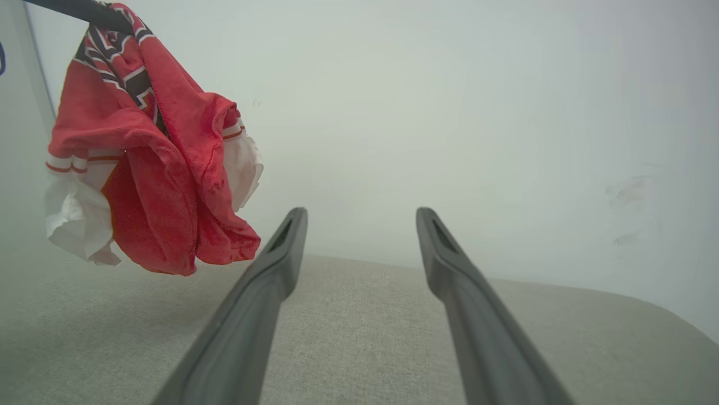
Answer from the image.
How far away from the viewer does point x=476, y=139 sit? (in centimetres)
It's roughly 51.2 centimetres from the lens.

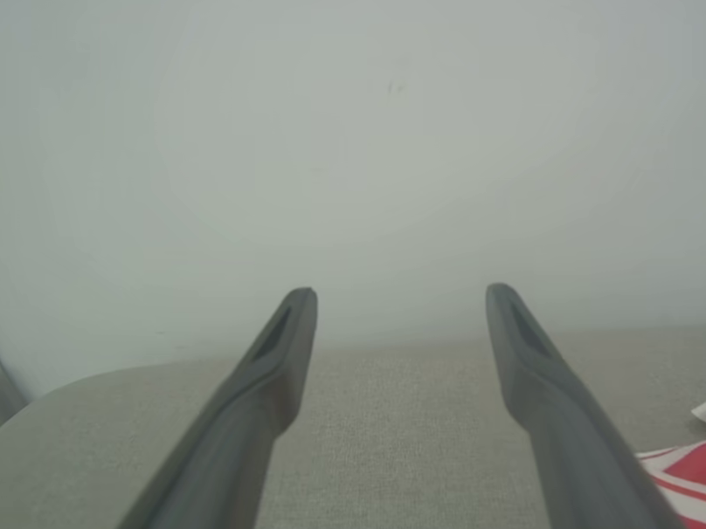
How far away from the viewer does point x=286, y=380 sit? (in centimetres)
It's roughly 8.7 centimetres from the lens.

